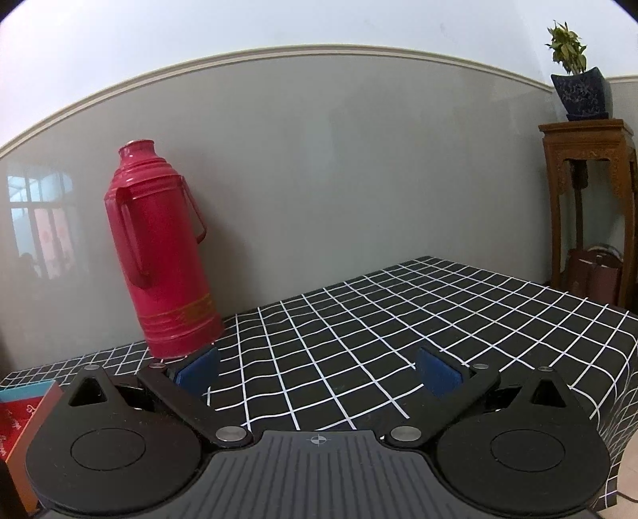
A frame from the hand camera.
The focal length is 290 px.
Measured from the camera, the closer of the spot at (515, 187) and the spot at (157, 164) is the spot at (157, 164).
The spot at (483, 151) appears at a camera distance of 696 mm.
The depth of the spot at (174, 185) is 403 mm.
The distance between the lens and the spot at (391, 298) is 488 mm.
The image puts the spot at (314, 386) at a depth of 304 mm.
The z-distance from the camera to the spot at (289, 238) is 589 mm.
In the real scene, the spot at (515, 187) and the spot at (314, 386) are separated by 865 mm, point to point.
